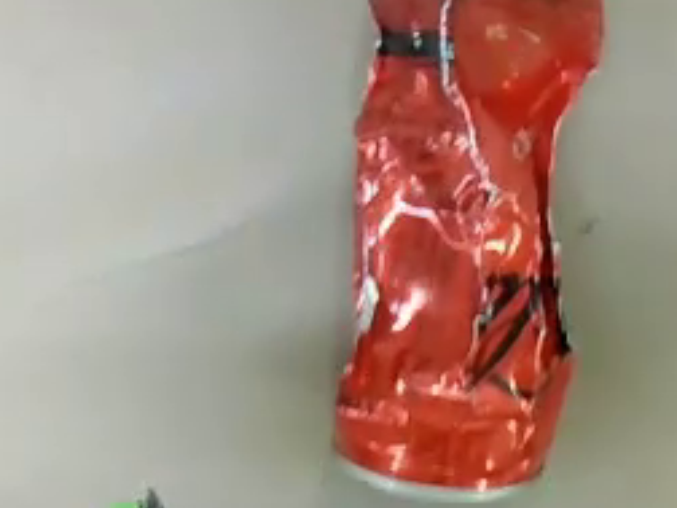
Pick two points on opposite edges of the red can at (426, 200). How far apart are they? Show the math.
Physical span: about 4.4 cm
Edge pixels: (355, 194), (553, 211)
Span in the image = sqrt((553 - 355)^2 + (211 - 194)^2) = 199 px
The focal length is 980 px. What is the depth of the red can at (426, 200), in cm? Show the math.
Distance = focal length * physical span / span in the image = 980 * 4.4 / 199 = 21.7 cm
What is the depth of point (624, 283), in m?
0.251
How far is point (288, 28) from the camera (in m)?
0.237
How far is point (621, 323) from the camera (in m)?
0.253
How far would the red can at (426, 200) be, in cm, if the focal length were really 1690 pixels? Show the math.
Distance = focal length * physical span / span in the image = 1690 * 4.4 / 199 = 37.4 cm
